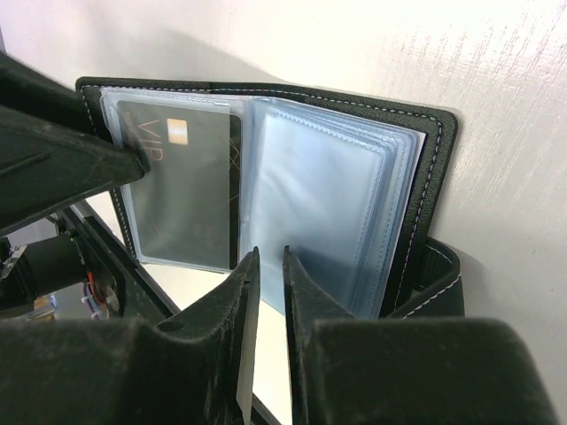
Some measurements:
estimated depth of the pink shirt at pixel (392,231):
Not visible.
